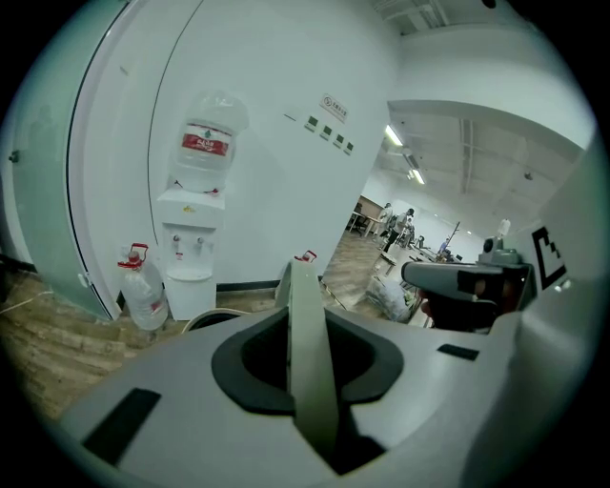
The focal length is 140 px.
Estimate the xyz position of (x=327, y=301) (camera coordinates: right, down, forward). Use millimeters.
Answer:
(233, 612, 1381)

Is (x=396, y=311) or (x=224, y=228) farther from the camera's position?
(x=396, y=311)

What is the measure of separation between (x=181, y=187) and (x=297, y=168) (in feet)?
2.236

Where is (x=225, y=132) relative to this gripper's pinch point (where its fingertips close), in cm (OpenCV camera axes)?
(-31.8, -48.4, 33.2)

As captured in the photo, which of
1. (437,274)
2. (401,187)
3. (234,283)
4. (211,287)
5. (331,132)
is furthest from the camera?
(401,187)

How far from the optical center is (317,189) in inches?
41.20

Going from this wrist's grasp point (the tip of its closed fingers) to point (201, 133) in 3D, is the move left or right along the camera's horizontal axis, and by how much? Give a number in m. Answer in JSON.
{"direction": "left", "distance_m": 0.387}

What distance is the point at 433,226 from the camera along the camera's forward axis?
3794mm

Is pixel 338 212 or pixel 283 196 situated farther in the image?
pixel 338 212

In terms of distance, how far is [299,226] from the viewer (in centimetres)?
114.2

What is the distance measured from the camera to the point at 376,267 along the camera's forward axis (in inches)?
99.04

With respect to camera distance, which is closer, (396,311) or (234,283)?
(234,283)

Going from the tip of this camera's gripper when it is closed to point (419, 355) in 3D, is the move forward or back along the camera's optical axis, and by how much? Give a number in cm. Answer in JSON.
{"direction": "back", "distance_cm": 7.2}

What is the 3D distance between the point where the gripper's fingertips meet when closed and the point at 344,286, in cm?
177.0

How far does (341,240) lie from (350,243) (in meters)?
0.246

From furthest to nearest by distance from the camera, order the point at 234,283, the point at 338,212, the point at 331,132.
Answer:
1. the point at 338,212
2. the point at 234,283
3. the point at 331,132

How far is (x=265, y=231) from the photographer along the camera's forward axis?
101.6 cm

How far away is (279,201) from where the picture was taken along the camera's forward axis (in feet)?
3.130

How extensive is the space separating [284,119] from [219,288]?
50.40 inches

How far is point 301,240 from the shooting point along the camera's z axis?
48.18 inches

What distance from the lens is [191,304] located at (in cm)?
67.4

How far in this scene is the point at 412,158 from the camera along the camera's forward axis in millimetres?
2732

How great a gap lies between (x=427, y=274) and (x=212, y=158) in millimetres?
712

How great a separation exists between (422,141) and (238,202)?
4221 millimetres

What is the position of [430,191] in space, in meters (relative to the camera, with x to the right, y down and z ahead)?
(4.195, -1.677, 3.741)

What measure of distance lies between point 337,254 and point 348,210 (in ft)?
4.367

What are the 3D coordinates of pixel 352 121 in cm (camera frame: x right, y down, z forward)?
(36.0, -90.3, 86.7)
